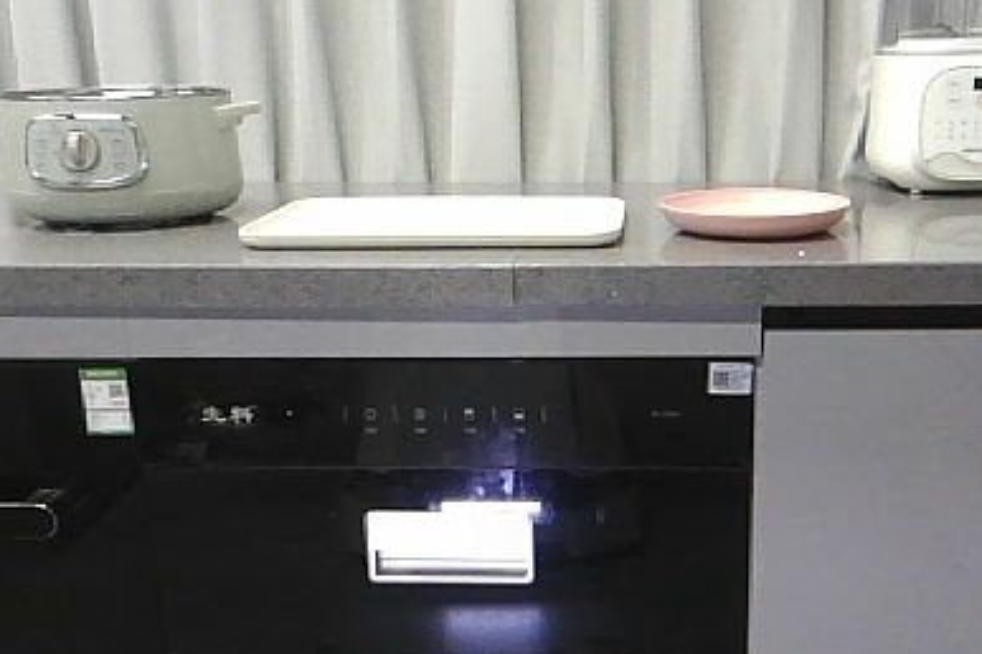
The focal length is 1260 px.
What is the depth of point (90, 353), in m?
1.180
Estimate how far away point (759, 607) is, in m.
1.240
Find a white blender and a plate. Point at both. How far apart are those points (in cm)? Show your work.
White blender: pixel (962, 57), depth ≈ 146.8 cm
Plate: pixel (765, 214), depth ≈ 121.5 cm
Difference across the image ≈ 34.7 cm
Depth difference = 146.8 - 121.5 = 25.3 cm
Distance = √(difference across the image² + depth difference²) = √(34.7² + 25.3²) = 42.9 cm
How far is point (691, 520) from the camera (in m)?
1.217
